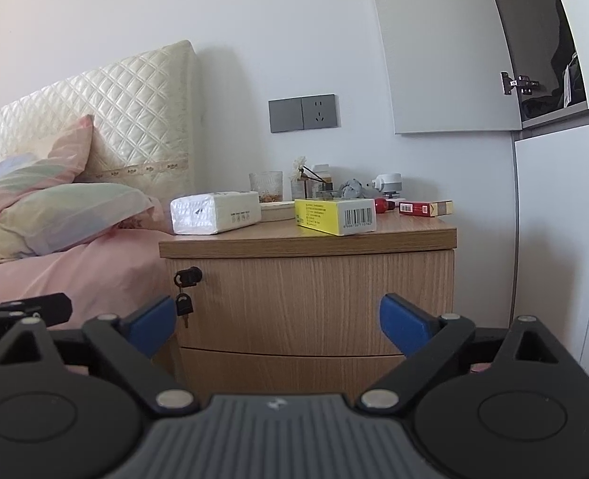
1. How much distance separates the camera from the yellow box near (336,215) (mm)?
396
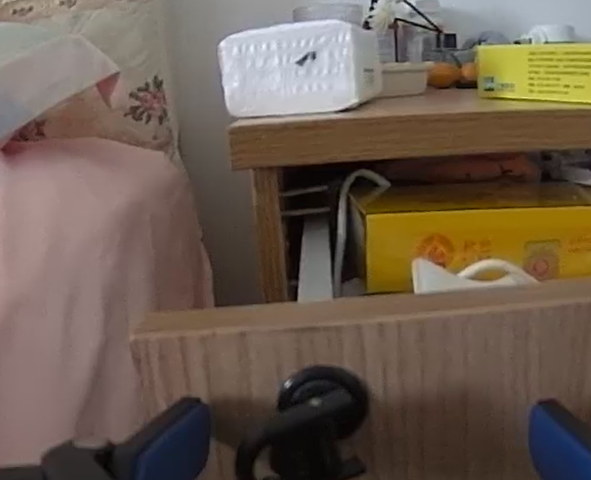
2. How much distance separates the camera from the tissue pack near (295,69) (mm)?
392
